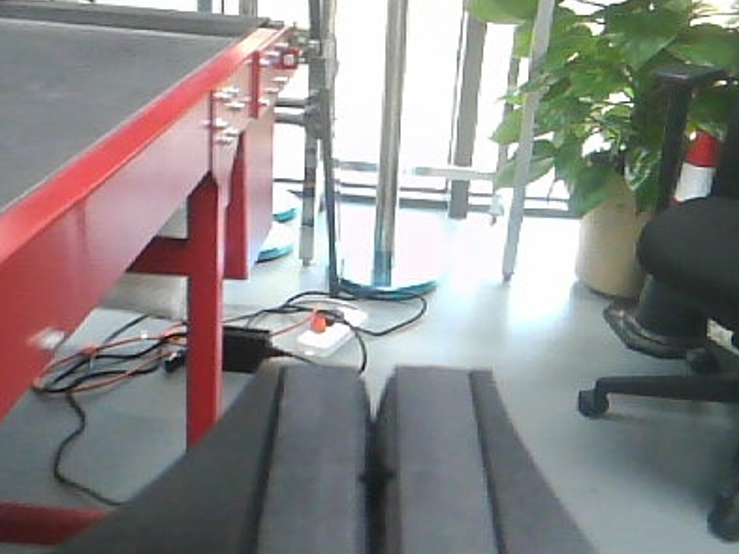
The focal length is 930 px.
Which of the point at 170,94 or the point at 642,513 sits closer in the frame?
the point at 170,94

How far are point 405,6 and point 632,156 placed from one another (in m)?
0.67

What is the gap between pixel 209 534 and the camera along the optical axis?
82 millimetres

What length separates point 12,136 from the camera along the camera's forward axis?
0.78 m

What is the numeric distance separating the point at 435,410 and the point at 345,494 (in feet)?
0.06

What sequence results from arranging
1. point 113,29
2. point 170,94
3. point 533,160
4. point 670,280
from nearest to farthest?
point 170,94
point 113,29
point 670,280
point 533,160

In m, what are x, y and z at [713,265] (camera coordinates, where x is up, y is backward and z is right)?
(0.020, -1.569, 0.575)

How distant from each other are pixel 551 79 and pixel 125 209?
1744 millimetres

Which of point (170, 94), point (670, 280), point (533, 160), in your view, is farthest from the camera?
point (533, 160)

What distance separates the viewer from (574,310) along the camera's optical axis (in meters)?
2.44

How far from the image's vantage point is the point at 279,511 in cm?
8.8

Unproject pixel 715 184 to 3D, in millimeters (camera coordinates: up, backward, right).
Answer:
(201, -2027, 750)

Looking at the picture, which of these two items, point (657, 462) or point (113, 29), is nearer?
point (113, 29)

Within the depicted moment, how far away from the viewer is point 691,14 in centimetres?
221.9

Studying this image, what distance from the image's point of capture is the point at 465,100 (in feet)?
9.75

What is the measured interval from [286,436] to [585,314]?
238.4 cm

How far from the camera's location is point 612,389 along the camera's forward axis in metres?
1.91

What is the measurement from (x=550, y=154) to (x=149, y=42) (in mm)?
1489

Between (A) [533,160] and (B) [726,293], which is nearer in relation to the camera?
(B) [726,293]

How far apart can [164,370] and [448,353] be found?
64.5 centimetres

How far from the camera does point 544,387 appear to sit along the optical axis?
6.695 ft

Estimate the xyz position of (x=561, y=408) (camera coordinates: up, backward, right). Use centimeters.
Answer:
(-27.2, -195.3, 39.8)

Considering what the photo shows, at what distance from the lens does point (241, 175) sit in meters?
1.34
